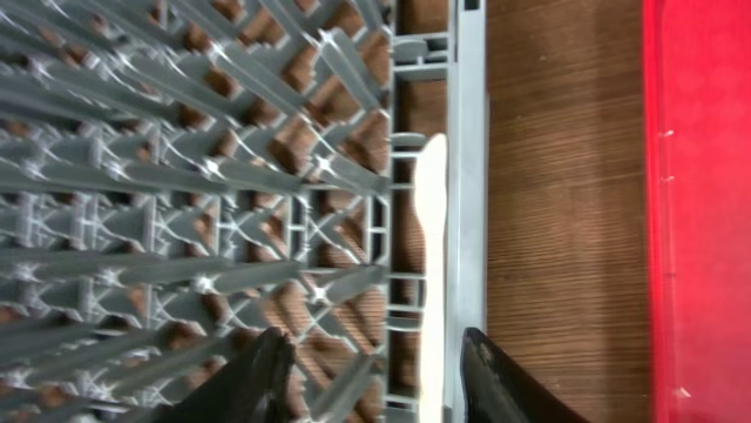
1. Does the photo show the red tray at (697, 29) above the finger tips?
Yes.
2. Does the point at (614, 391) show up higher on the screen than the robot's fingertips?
No.
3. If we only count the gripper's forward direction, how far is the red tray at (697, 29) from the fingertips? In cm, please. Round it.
16 cm.
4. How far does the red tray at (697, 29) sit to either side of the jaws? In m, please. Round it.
Right: 0.18 m.
